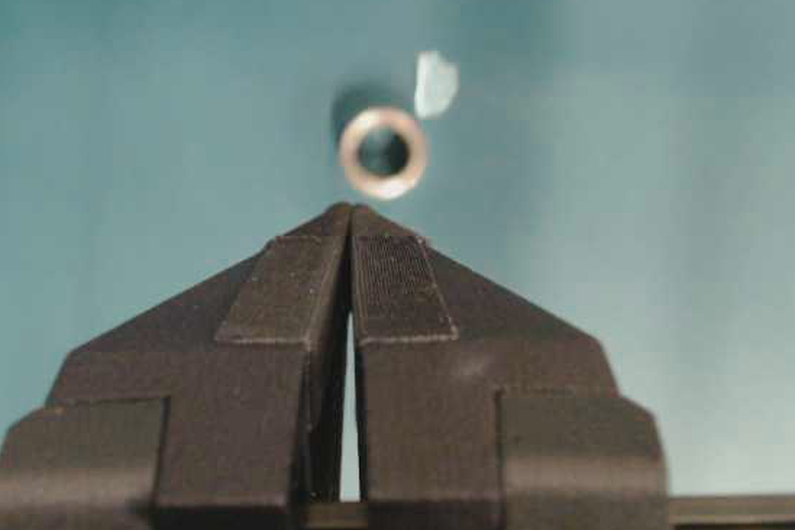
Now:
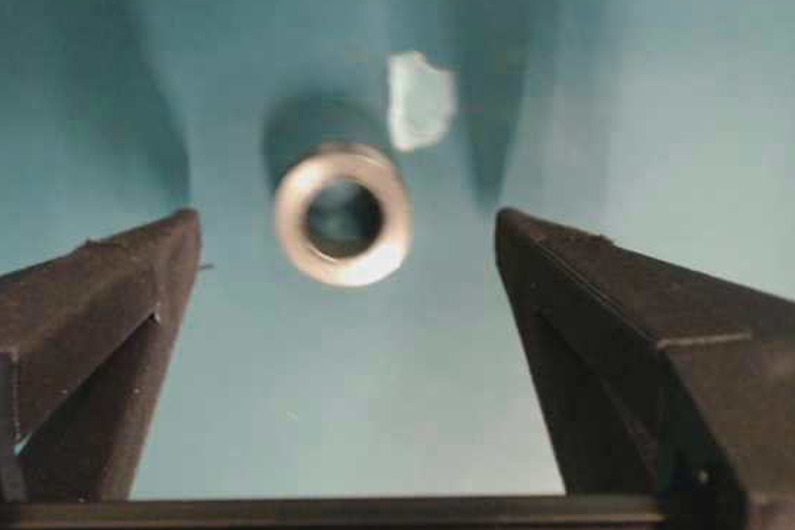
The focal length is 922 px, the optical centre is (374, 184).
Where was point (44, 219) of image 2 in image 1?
[189, 147]
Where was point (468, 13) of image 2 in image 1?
[466, 31]
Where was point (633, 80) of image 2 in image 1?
[566, 78]
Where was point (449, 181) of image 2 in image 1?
[450, 136]
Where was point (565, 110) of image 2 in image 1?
[524, 95]
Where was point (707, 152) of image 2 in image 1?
[612, 126]
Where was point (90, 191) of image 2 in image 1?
[221, 131]
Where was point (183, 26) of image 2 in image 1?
[290, 29]
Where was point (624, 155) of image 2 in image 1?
[561, 125]
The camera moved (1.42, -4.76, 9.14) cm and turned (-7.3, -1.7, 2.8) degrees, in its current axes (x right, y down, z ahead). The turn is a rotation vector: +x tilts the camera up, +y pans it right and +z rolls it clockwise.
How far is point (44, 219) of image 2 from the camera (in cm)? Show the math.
Match in image 1: (189, 147)
Lens distortion: small
Corrected for the turn = (189, 147) rotated by (7.3, 1.7, -2.8) degrees = (211, 37)
Parallax in y = 37 - 219 = -182 px
Pixels from centre = 37 - 184 = -147 px
Depth = (focal length * move down - pixels from centre * move ahead) / parallax = (922 * (-4.76) - (-147) * 9.14) / (-182) = (-4388.72 - (-1343.58)) / (-182) = -3045.14 / (-182) = 16.7 cm
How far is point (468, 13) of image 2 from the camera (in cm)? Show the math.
Match in image 1: (466, 31)
Lens distortion: small
Corrected for the turn = (466, 31) rotated by (7.3, 1.7, -2.8) degrees = (486, -99)
Parallax in y = -99 - 13 = -112 px
Pixels from centre = -99 - 184 = -283 px
Depth = (focal length * move down - pixels from centre * move ahead) / parallax = (922 * (-4.76) - (-283) * 9.14) / (-112) = (-4388.72 - (-2586.62)) / (-112) = -1802.1 / (-112) = 16.1 cm
